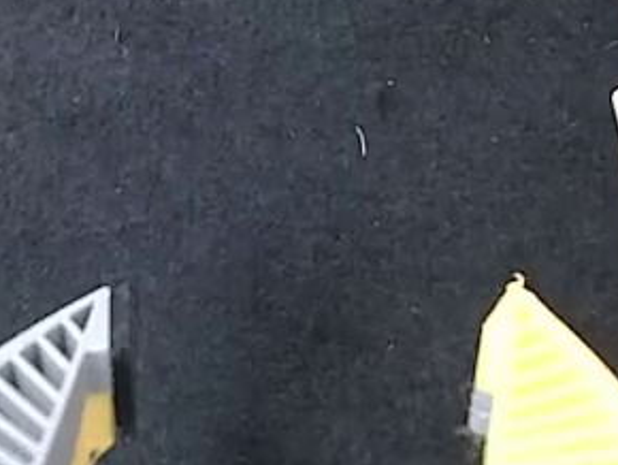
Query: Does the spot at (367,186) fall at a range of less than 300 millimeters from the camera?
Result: yep
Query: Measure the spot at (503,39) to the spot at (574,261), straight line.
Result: I get 39 millimeters.
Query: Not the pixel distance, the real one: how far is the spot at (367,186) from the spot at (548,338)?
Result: I get 48 millimeters.
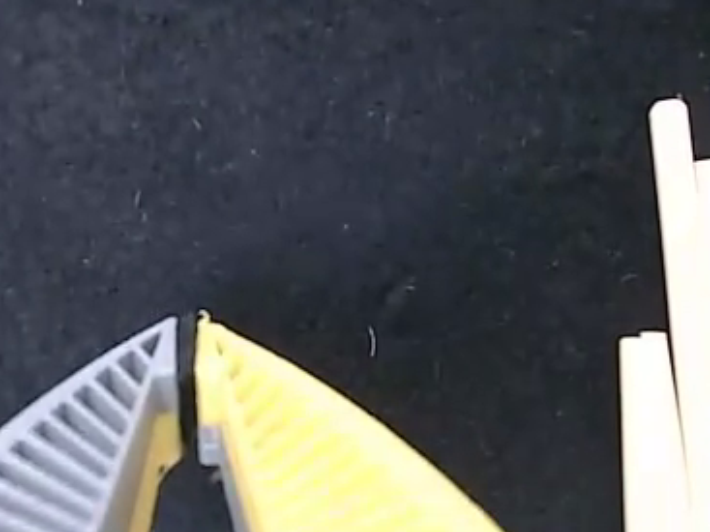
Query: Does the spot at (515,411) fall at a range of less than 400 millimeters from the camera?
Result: yep
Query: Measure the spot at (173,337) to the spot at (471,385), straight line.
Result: I get 51 millimeters.
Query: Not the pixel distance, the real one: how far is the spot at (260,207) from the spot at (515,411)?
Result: I get 54 millimeters.
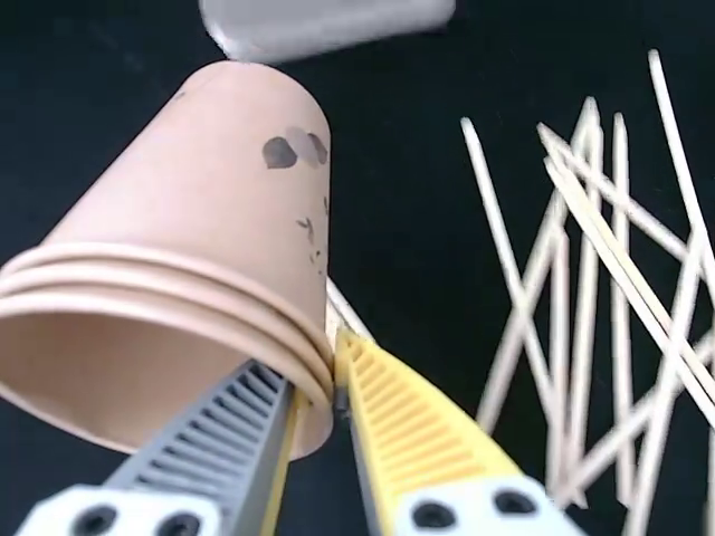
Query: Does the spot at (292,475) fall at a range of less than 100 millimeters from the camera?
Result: nope
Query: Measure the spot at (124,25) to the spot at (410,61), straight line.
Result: I get 175 millimeters.
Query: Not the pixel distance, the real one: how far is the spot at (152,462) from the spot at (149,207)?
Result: I get 49 millimeters.
